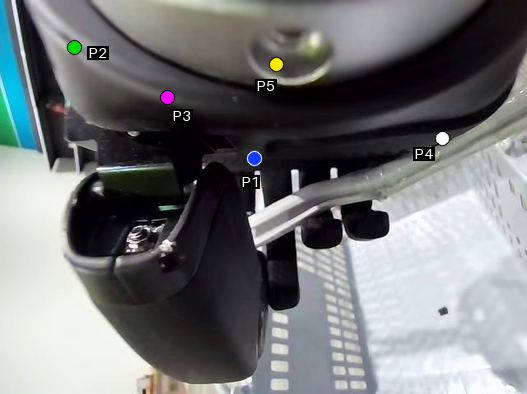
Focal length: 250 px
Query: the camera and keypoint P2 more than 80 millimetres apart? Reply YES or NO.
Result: NO
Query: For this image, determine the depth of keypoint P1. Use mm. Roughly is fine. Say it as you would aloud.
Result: seventy-two millimetres
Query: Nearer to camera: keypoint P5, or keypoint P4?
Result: keypoint P5
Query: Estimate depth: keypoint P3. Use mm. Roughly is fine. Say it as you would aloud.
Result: forty-five millimetres
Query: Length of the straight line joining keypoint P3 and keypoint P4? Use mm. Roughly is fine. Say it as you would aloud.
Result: sixty-seven millimetres
